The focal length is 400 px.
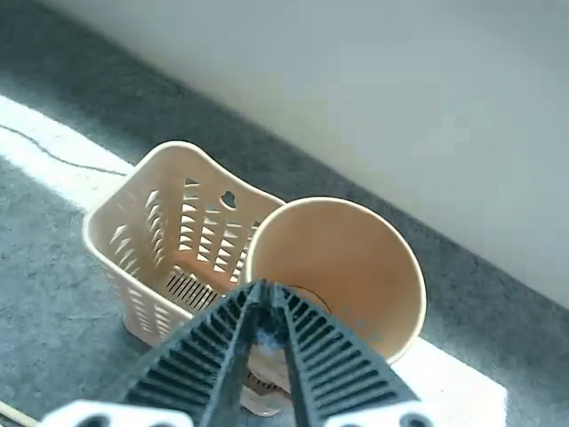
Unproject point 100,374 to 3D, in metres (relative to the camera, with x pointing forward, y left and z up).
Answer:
(0.287, 0.138, -0.114)

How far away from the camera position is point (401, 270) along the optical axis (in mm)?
178

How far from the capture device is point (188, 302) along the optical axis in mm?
317

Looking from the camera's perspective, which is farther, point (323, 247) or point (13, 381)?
point (13, 381)

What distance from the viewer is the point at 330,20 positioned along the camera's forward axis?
294 millimetres

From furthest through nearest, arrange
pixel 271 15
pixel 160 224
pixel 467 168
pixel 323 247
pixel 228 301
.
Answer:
pixel 467 168
pixel 271 15
pixel 160 224
pixel 323 247
pixel 228 301

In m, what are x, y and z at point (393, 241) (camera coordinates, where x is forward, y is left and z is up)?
(0.180, -0.044, -0.012)

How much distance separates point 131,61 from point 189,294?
0.263 meters

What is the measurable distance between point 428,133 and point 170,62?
269mm

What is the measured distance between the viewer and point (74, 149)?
0.361 meters

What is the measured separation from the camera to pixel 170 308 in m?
0.177

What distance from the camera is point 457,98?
0.972ft

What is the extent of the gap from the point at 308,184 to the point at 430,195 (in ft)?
0.397

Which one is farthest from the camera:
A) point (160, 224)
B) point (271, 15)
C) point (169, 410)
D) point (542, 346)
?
point (542, 346)

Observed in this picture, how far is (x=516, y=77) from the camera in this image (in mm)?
263

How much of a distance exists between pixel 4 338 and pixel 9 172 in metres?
0.139

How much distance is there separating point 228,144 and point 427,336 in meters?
0.268

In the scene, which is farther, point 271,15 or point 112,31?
point 112,31

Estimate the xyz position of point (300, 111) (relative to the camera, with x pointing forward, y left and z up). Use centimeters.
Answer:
(38.5, -0.5, 9.8)

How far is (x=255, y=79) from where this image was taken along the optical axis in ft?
1.243

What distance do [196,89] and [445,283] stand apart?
0.329 m

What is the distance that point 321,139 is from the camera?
40.1 centimetres

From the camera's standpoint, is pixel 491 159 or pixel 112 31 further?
pixel 112 31
